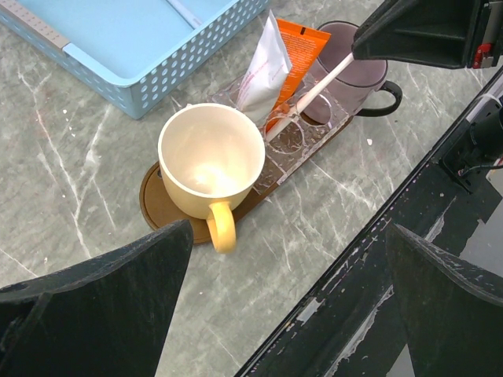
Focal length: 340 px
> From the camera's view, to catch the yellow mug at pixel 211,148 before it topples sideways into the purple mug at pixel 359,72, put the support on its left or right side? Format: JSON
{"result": "right"}
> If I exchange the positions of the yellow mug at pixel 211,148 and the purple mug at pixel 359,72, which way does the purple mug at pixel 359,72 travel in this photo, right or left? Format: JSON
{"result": "left"}
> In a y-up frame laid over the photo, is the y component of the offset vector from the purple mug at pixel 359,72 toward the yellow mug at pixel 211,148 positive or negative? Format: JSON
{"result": "negative"}
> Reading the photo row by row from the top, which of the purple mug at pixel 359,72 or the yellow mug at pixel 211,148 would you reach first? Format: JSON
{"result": "the purple mug"}
